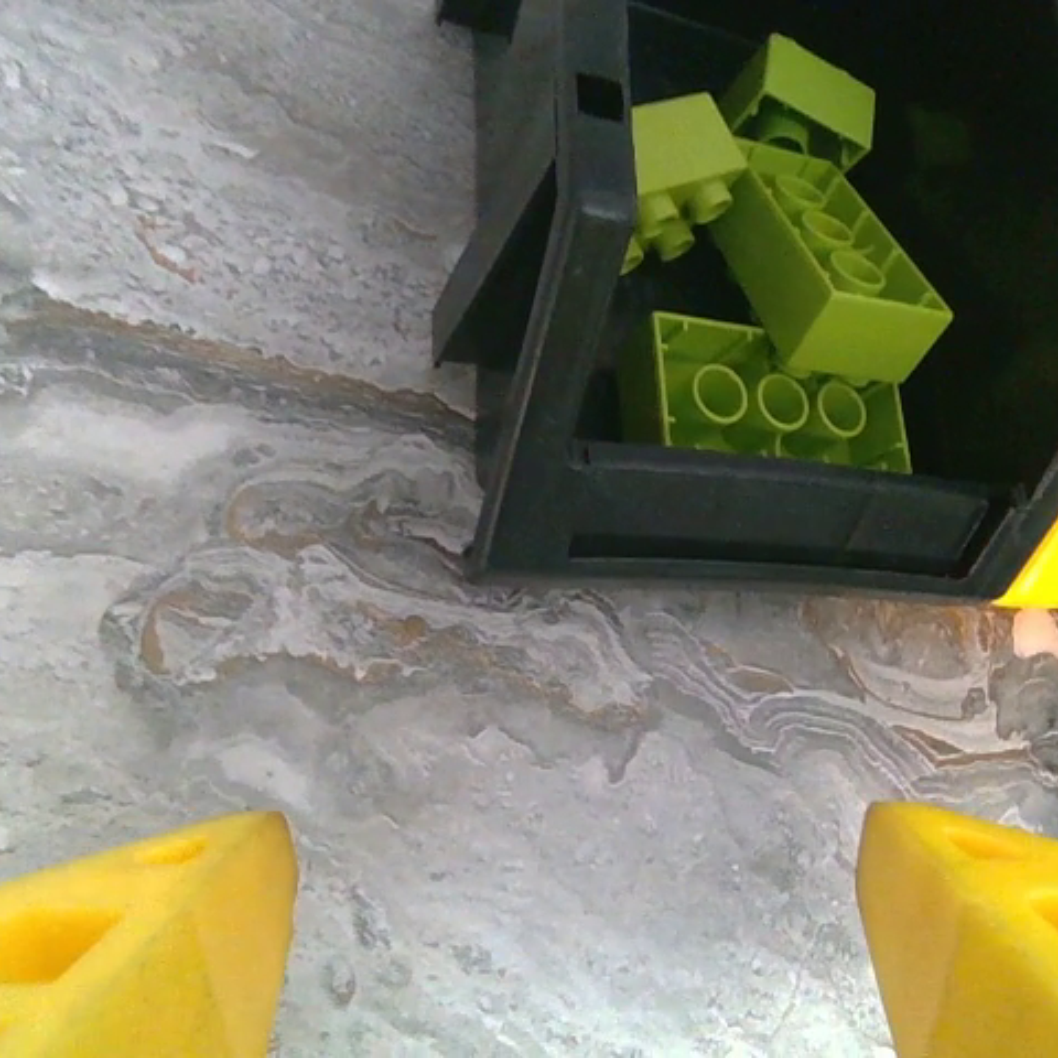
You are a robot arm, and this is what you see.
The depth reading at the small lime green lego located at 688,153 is 0.181 metres.
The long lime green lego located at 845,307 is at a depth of 0.171 metres.
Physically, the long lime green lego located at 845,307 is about 0.056 metres in length.
